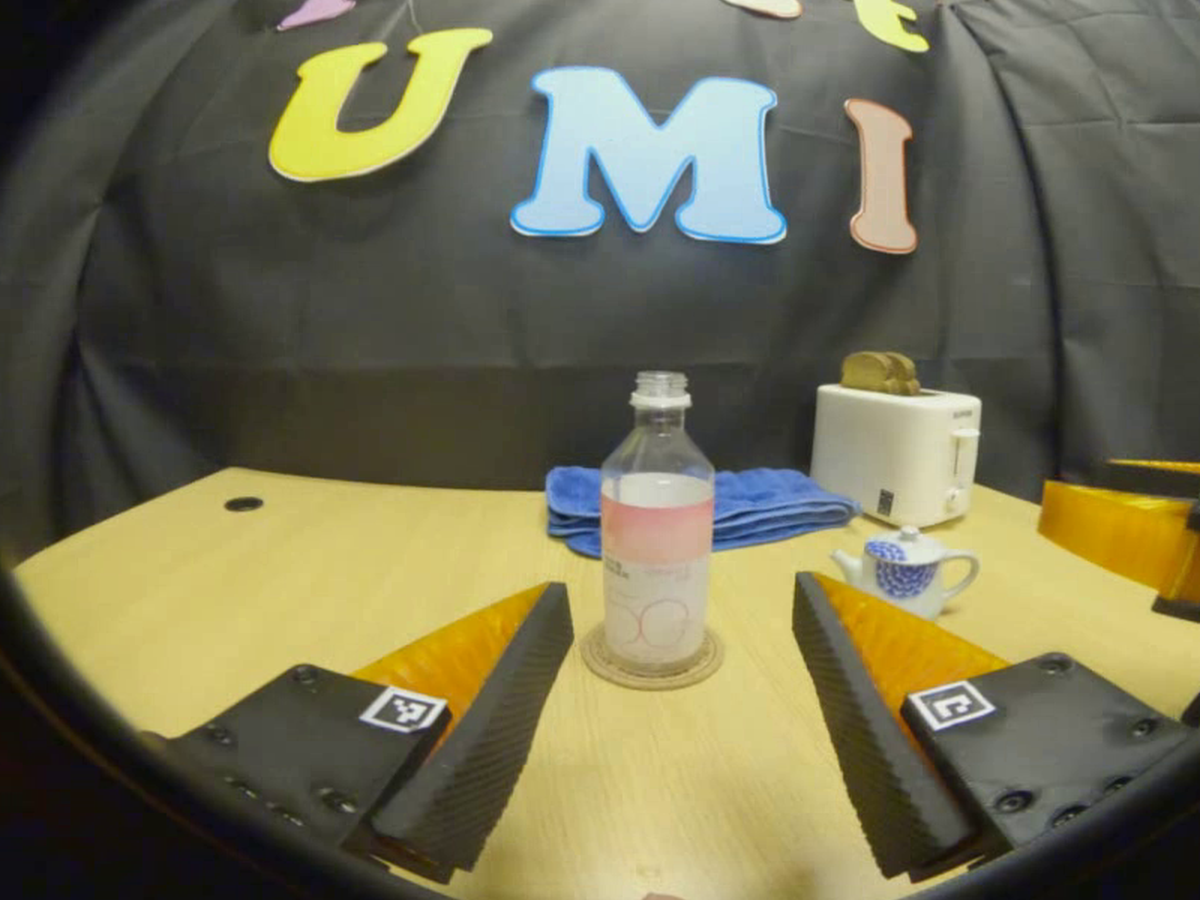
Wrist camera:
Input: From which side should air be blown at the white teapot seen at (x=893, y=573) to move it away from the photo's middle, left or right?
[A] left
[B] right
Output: A
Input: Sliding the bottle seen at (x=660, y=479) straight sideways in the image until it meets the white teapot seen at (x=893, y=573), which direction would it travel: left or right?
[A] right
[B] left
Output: A
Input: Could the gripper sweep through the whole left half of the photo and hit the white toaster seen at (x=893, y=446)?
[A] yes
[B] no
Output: B
